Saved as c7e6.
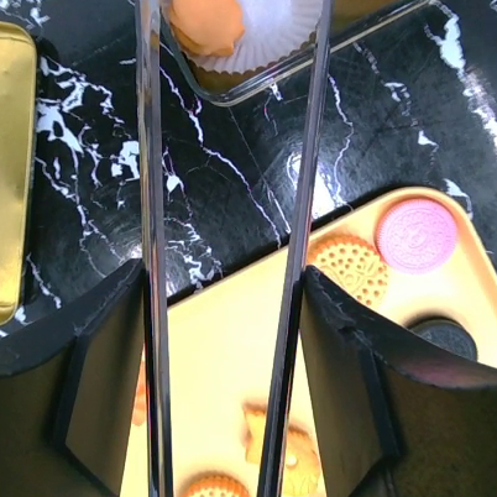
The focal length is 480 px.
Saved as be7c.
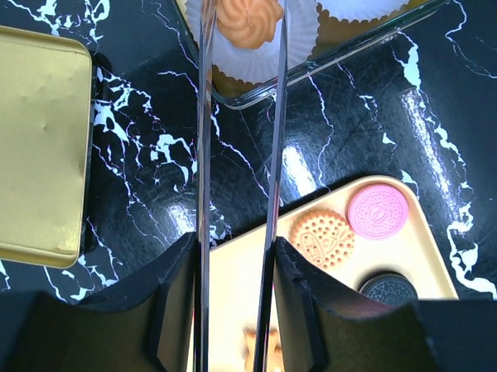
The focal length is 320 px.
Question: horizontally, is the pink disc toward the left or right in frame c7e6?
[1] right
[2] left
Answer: 1

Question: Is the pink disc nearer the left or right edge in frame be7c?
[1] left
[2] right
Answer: 2

